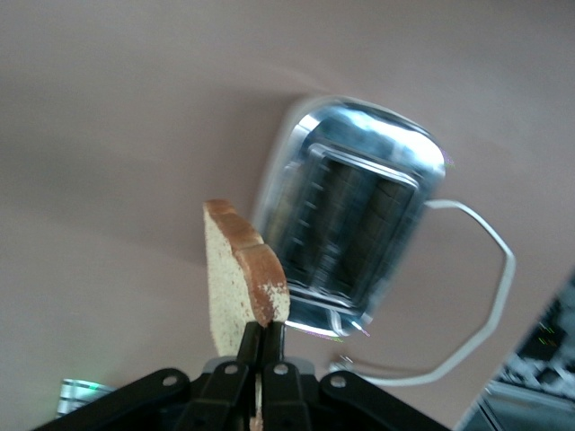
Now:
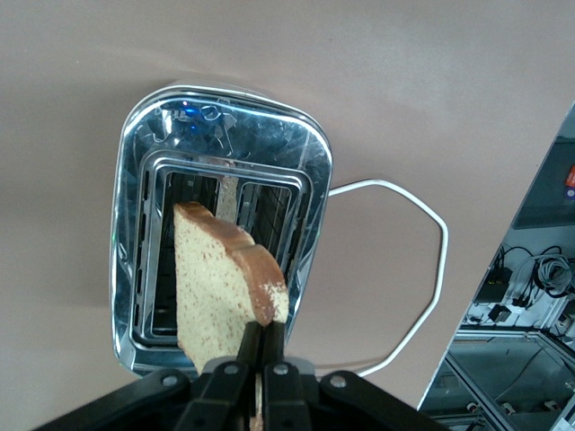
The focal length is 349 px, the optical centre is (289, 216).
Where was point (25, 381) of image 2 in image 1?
[134, 317]
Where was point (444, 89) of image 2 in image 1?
[529, 132]
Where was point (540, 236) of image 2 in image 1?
out of view
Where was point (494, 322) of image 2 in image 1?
[540, 384]
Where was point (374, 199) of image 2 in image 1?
[449, 219]
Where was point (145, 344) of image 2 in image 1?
hidden
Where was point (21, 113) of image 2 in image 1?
[193, 104]
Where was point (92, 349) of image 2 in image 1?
[190, 303]
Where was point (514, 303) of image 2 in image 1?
[564, 368]
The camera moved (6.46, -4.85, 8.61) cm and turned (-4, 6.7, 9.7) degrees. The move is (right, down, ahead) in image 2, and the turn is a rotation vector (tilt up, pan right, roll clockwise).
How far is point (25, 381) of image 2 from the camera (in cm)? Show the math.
In image 1: (134, 317)
Lens distortion: small
Without the rotation = (134, 317) rotated by (4, -6.7, -9.7) degrees = (105, 325)
Disparity in x = 105 − 25 = 80 px
Pixels from centre = 105 − 289 = -184 px
Depth = (focal length × move right − pixels from centre × move ahead) / disparity = (349 × 6.46 − (-184) × 8.61) / 80 = (2254.54 − (-1584.24)) / 80 = 3838.78 / 80 = 48.0 cm
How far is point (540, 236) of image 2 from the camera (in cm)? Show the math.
In image 1: out of view, so can't triangulate
Estimated depth ≈ 155.6 cm
